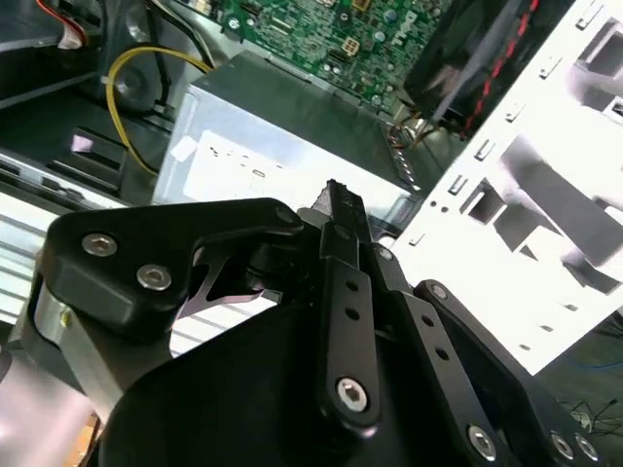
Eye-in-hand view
the spot at <313, 345> or the spot at <338, 269> in front: the spot at <313, 345>
true distance the spot at <338, 269> to the spot at <476, 347>: 4.4 centimeters
the spot at <289, 381> distance from lens: 7.2 centimeters
the spot at <355, 297> z-depth: 9.2 centimeters
camera depth of the spot at <613, 257>: 25.1 centimeters
more distant: the spot at <304, 97> or the spot at <476, 347>: the spot at <304, 97>
the spot at <355, 297> to the spot at <304, 97> straight line: 22.3 centimeters
